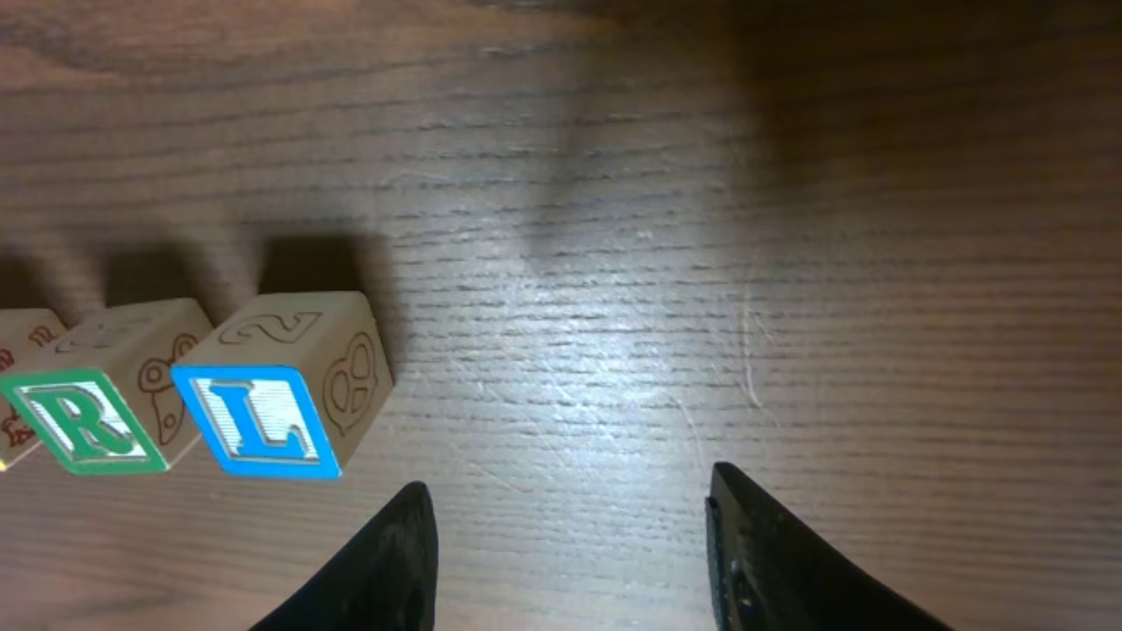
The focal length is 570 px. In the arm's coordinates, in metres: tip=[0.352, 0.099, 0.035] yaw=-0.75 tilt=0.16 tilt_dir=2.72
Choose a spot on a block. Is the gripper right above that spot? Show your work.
Block: at (283, 379)
Where the gripper would land: (584, 371)
Offset right in the picture ≈ -0.055 m
Offset up in the picture ≈ 0.013 m
Picture right, in the arm's axes = (cos(yaw), sin(yaw)) = (cos(-0.75), sin(-0.75)) = (0.732, -0.682)
Picture up, in the arm's axes = (-sin(yaw), cos(yaw)) = (0.682, 0.732)
Move = offset right × picture right + offset up × picture up = -0.055 × (0.732, -0.682) + 0.013 × (0.682, 0.732) = (-0.031, 0.047) m
Target = tip + move = (0.352, 0.099) + (-0.031, 0.047) = (0.321, 0.146) m
Distance to move = √((-0.031)² + 0.047²) = 0.056 m
Lined up (within 0.02 m)? 0.056 ≥ 0.02, so no
